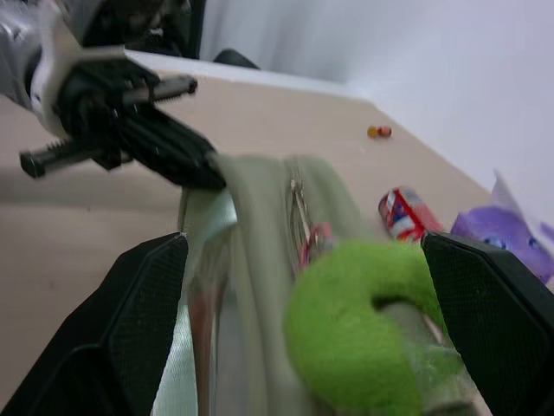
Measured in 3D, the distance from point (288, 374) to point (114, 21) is 19 centimeters.
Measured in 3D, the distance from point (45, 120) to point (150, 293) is 17 centimeters.
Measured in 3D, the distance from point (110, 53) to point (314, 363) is 20 centimeters.
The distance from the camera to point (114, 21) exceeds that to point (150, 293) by 11 centimeters.
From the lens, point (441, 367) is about 9 centimeters away.
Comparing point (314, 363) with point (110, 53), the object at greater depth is point (110, 53).
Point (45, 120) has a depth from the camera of 19 centimeters.
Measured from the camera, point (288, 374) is 10 centimeters away.
